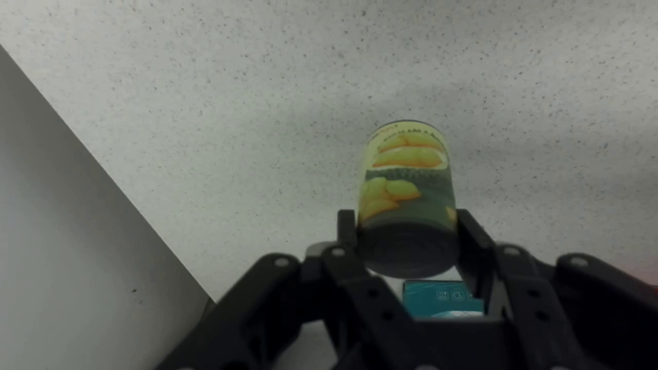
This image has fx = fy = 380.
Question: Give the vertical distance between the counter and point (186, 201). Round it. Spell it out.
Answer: zero centimetres

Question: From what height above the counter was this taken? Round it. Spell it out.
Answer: twenty-four centimetres

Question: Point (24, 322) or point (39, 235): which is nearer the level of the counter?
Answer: point (39, 235)

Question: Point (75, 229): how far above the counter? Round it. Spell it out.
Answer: two centimetres

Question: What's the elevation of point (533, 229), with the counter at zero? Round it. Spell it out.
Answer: zero centimetres

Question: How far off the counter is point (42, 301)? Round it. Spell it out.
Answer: ten centimetres

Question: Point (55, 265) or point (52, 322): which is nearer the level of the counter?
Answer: point (55, 265)

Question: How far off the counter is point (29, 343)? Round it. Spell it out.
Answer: thirteen centimetres

